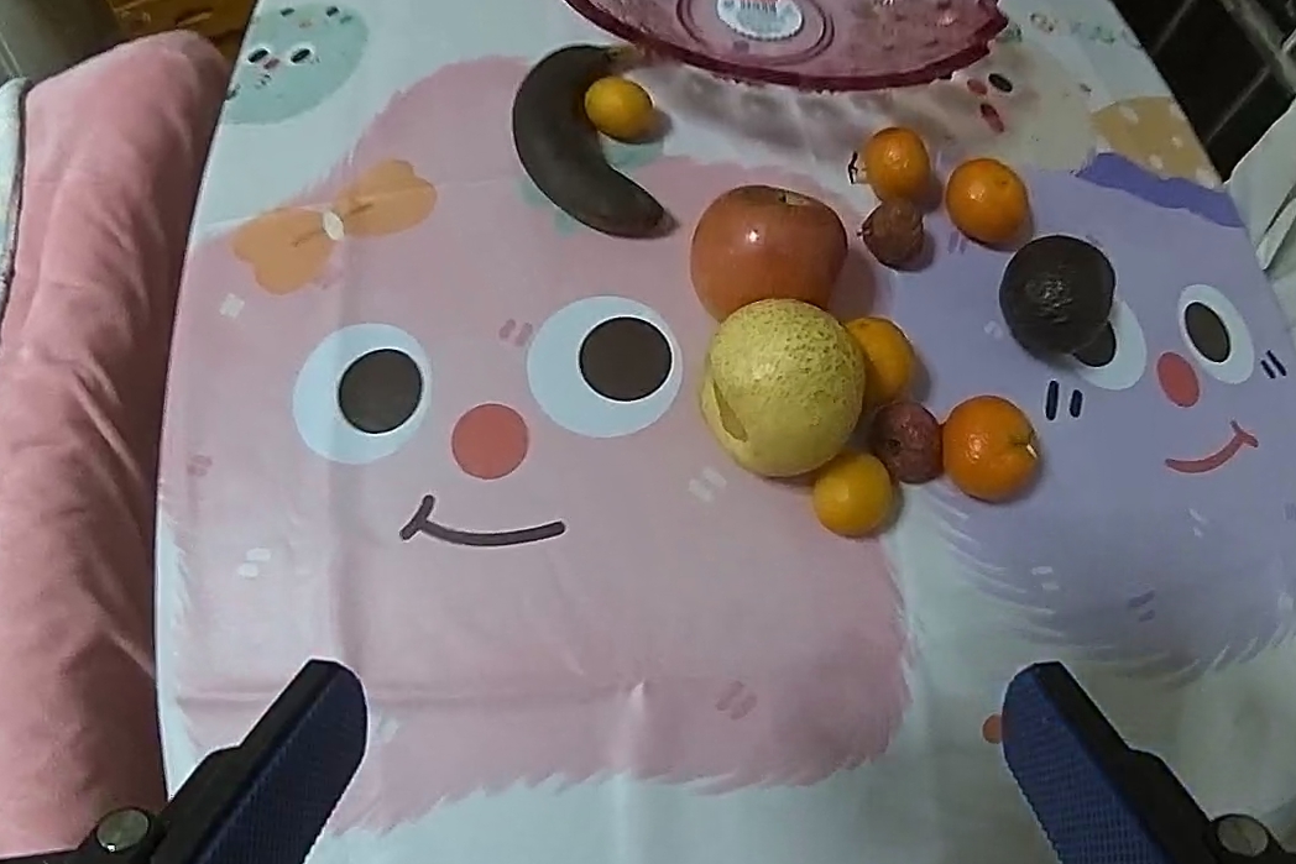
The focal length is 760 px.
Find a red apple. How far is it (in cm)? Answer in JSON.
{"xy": [758, 239], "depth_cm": 30.1}
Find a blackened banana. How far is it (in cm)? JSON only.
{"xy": [559, 150], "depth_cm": 34.4}
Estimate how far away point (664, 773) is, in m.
0.285
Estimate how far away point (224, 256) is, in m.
0.343
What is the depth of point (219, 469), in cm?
30.8
